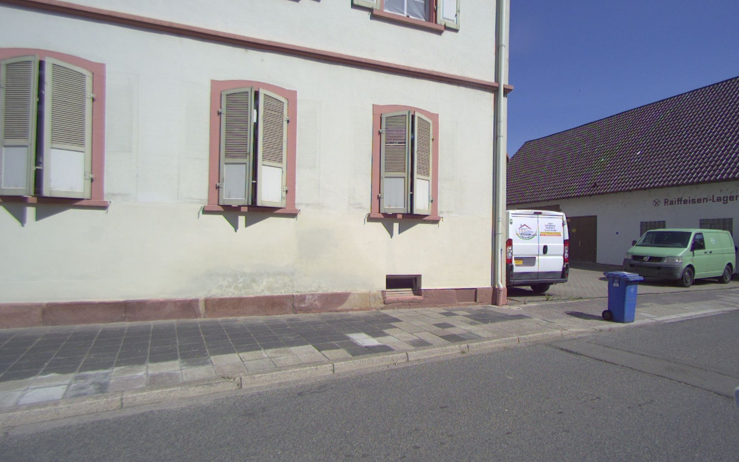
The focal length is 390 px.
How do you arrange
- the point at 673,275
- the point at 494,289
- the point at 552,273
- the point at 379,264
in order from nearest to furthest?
the point at 379,264
the point at 494,289
the point at 552,273
the point at 673,275

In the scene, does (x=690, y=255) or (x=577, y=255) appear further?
(x=577, y=255)

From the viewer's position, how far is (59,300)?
5.74 metres

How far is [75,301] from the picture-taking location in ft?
19.0

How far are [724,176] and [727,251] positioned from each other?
302cm

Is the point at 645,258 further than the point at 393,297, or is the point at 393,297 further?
the point at 645,258

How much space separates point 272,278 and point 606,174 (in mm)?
21090

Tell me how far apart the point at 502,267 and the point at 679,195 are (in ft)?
48.7

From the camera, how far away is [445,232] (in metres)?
7.94

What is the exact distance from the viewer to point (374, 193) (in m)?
7.40

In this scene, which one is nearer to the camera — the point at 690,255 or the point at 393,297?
the point at 393,297

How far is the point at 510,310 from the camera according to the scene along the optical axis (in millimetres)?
7390

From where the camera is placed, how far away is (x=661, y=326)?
6922 mm

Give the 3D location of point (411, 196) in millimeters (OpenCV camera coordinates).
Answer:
(812, -632, 7428)

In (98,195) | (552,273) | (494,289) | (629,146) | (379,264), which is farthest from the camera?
(629,146)

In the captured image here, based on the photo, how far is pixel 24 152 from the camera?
17.7 ft

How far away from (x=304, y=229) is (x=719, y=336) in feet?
23.0

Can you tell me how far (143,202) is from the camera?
6.10 m

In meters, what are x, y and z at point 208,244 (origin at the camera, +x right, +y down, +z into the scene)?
(-2.64, 0.21, 6.42)

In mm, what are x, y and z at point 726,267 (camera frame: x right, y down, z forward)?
(13602, 1347, 14575)

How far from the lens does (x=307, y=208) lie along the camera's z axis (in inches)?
275

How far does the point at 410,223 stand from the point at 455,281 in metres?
1.53

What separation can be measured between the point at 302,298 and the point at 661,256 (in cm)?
1254
